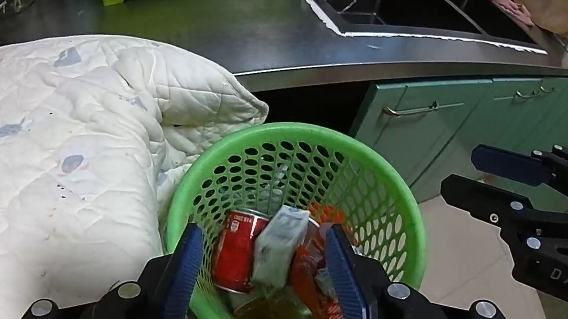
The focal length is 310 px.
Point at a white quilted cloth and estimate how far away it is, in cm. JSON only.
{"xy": [11, 155], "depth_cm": 22.4}
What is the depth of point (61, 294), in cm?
16.5
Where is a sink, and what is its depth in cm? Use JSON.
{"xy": [412, 0], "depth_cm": 69.9}
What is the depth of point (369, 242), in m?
0.392
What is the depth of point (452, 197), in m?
0.145
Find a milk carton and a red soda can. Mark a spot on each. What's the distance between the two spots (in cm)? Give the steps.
Milk carton: at (279, 245), depth ≈ 37.5 cm
Red soda can: at (234, 255), depth ≈ 38.3 cm
Offset in the image plane ≈ 6.0 cm
Depth offset = 38.3 - 37.5 = 0.8 cm
Straight-line distance = √(offset in the image plane² + depth offset²) = √(6.0² + 0.8²) = 6.1 cm
